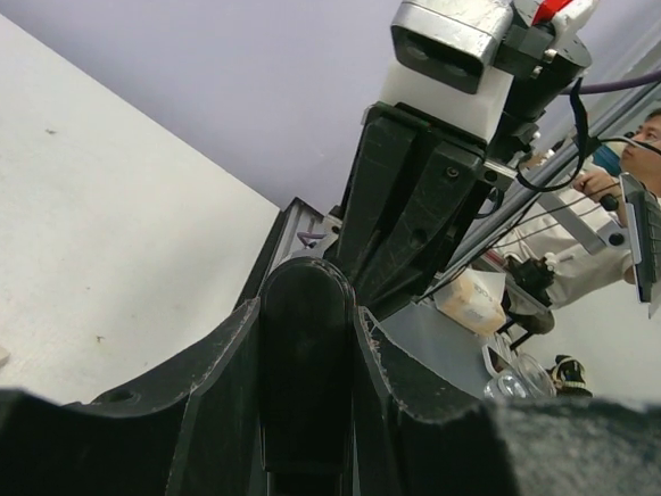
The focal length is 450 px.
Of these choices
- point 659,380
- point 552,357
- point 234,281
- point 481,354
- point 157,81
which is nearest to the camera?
point 234,281

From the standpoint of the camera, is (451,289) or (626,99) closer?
(626,99)

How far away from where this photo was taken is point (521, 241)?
1.583 meters

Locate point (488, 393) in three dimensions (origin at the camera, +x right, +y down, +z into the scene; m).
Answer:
(0.292, 0.268, 0.819)

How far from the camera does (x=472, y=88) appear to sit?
0.192 m

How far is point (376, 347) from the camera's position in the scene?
0.103m

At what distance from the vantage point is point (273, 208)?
0.793m

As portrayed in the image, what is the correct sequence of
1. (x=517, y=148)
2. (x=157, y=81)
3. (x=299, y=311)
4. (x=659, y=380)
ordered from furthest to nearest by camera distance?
(x=659, y=380) → (x=157, y=81) → (x=517, y=148) → (x=299, y=311)

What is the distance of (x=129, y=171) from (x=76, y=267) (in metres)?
0.203

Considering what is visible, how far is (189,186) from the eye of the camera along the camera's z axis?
68.0 centimetres

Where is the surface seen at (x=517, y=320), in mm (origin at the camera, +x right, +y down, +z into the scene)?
(742, 288, 1778)

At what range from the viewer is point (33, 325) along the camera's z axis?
0.392 meters

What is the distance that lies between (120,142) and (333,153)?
346 millimetres

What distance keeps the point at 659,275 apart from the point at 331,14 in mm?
598

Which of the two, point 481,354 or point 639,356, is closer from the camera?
point 481,354

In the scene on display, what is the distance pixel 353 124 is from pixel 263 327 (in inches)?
26.94

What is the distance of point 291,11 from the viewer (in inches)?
26.74

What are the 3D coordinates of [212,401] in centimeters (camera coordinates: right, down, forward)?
(-1.8, 2.4, 6.8)

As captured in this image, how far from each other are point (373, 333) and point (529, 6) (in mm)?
146

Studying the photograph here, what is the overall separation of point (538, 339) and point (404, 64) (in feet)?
11.063

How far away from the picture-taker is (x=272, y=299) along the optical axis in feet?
0.409

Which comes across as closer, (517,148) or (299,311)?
(299,311)

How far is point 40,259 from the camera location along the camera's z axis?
1.445 ft
